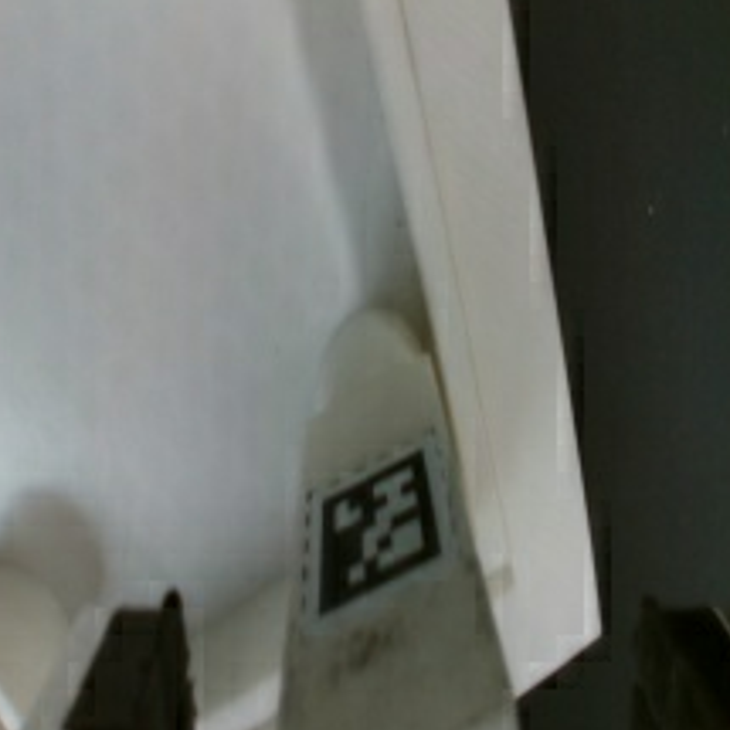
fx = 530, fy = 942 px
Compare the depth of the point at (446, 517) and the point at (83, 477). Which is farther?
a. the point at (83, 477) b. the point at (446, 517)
a
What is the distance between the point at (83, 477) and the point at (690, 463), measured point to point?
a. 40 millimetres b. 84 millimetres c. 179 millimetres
c
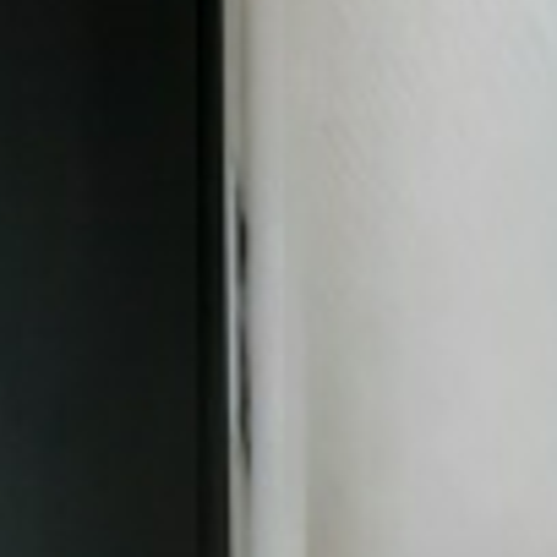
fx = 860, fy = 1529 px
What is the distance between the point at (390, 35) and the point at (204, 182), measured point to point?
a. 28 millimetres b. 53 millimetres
a
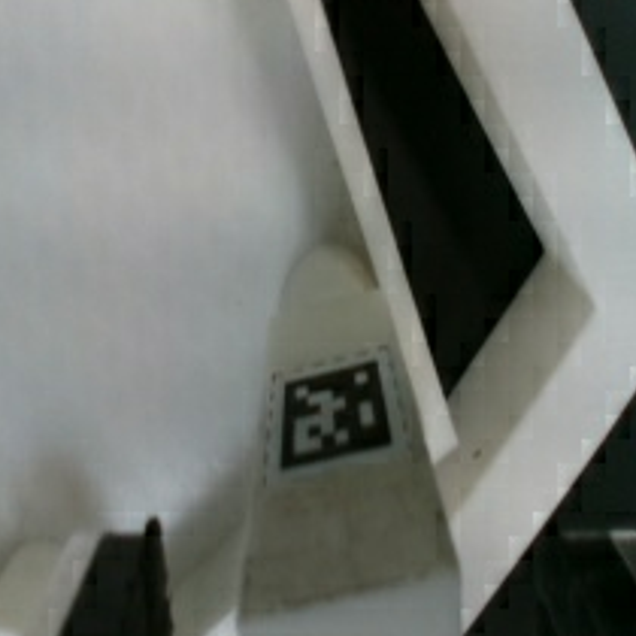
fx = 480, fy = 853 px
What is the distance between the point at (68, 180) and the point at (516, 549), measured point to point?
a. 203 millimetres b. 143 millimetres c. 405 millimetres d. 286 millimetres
b
